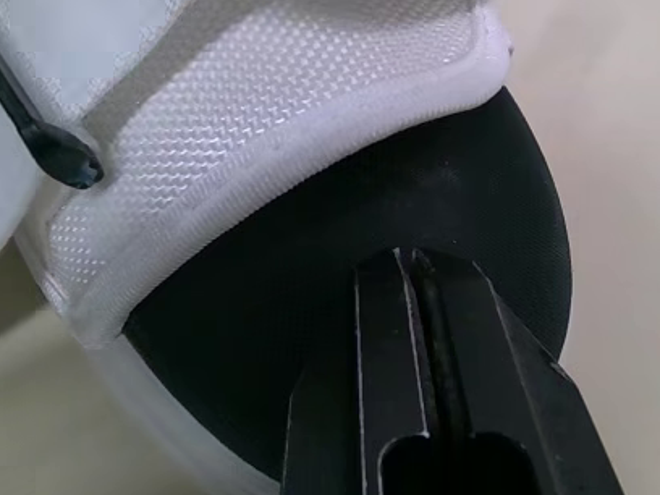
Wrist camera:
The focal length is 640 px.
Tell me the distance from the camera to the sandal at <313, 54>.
7.9cm.
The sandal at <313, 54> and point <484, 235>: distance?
4.3cm.
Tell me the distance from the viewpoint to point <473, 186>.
10.7cm.
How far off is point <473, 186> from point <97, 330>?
6.4cm.
